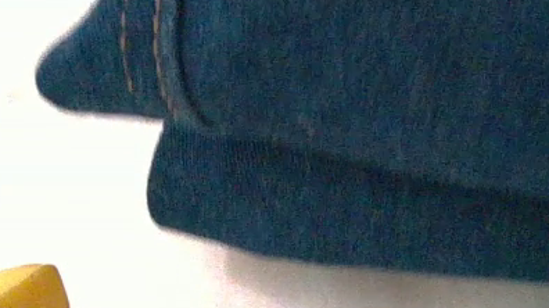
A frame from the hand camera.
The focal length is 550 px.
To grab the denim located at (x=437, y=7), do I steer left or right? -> right
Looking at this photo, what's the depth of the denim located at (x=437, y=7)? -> 2.9 inches
